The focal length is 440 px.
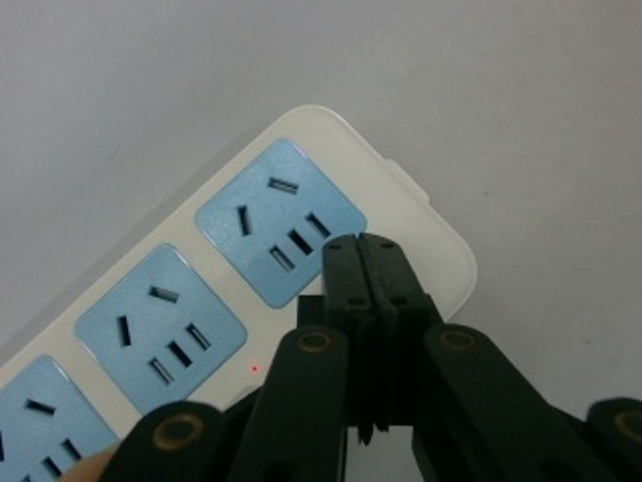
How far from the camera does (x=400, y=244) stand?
11.5 centimetres

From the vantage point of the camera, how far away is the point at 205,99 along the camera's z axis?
0.153m

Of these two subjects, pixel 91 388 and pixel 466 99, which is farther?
pixel 466 99

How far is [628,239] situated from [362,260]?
105mm

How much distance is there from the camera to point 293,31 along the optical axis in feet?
0.509

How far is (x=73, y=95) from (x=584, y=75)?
17.9 centimetres

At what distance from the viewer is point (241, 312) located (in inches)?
4.49

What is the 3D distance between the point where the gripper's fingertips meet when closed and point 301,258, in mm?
16

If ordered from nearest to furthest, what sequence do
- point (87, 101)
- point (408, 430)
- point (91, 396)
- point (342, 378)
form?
point (342, 378) → point (91, 396) → point (408, 430) → point (87, 101)

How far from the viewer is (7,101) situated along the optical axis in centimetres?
15.5

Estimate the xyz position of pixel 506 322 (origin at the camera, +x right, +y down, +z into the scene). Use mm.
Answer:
(59, 26, 139)

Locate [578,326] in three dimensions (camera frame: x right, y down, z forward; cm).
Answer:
(8.2, 2.7, 13.7)

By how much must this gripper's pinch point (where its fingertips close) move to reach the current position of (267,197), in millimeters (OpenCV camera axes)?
(-25, -19, 4)

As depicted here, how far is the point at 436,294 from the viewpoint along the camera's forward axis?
11.3cm

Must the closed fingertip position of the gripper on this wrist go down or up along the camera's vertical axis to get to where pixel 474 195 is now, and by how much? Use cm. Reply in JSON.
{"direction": "up", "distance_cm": 2.3}

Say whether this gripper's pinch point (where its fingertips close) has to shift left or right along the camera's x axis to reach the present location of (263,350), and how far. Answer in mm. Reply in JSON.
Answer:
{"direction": "left", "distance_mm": 25}

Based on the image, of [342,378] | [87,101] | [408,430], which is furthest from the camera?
[87,101]

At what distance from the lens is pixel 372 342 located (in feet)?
0.250

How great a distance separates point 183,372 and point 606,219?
0.456ft

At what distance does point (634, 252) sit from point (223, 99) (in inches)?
5.77

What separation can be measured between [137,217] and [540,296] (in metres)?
0.136

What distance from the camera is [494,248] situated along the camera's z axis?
5.59 inches

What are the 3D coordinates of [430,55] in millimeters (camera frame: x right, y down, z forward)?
(38, -65, 152)

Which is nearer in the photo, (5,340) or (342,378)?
(342,378)

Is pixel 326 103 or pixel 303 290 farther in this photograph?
pixel 326 103

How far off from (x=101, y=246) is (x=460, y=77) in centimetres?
13.6

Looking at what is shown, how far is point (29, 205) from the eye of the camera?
0.149 meters
